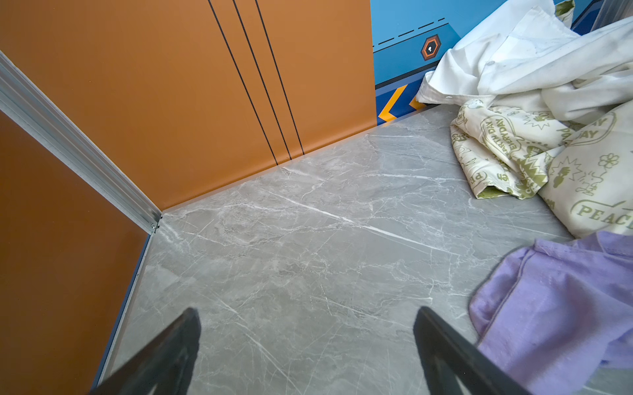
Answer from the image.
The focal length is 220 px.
Say which is nearer to the lens: the point at (379,261) or the point at (351,188).
Answer: The point at (379,261).
Work out how far the point at (90,369) is from the point at (231,277). Report lengths in inches.
Answer: 10.0 inches.
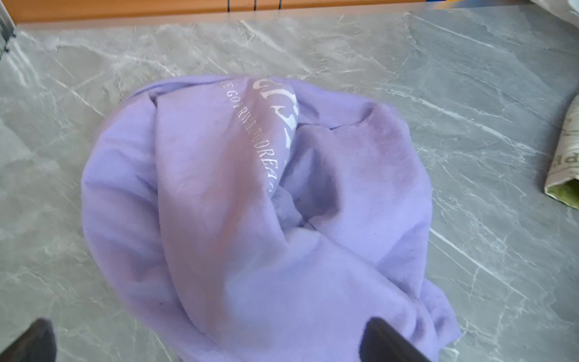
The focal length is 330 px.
Say which is nearer to the lens: the point at (128,137) or the point at (505,232).
Answer: The point at (128,137).
Work out how far the point at (505,232) is from the point at (510,66). Report lengths in inches.
Answer: 7.7 inches.
